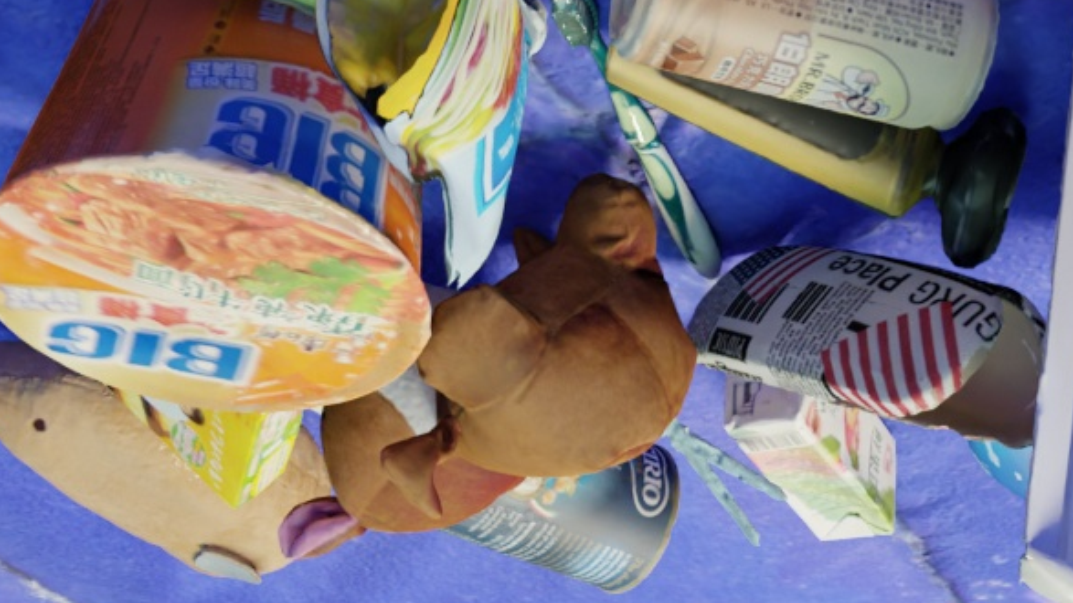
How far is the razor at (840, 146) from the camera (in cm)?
59.6
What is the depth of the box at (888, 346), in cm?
63.9
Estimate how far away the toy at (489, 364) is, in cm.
67.2
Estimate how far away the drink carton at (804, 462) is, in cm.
77.5
